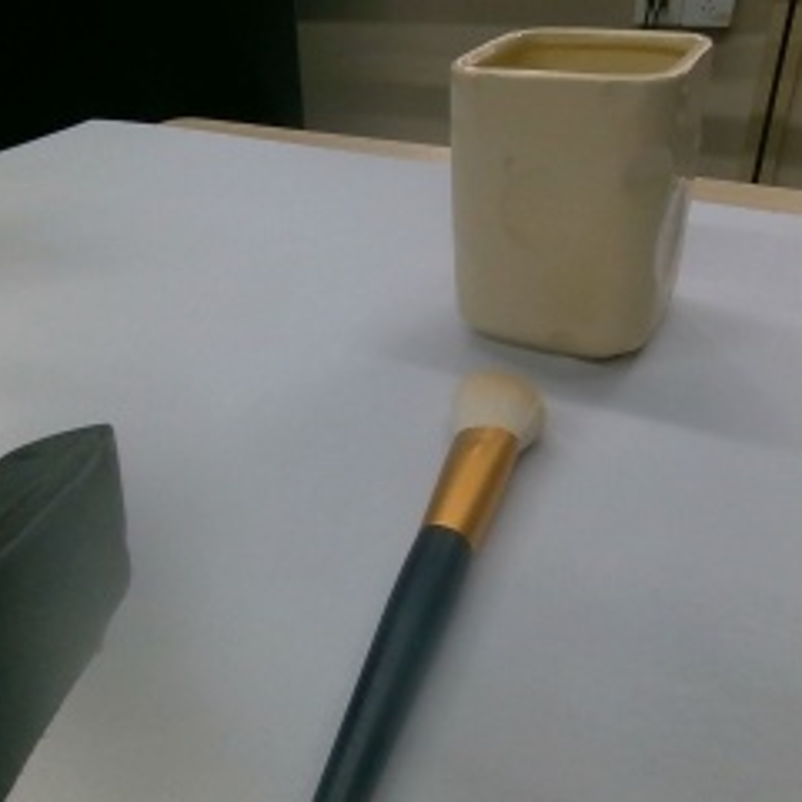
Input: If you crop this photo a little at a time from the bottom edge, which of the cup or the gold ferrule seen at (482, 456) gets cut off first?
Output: the gold ferrule
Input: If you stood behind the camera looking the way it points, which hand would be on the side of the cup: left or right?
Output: right
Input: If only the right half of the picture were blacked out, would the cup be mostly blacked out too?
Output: yes
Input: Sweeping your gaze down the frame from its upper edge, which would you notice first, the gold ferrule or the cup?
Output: the cup
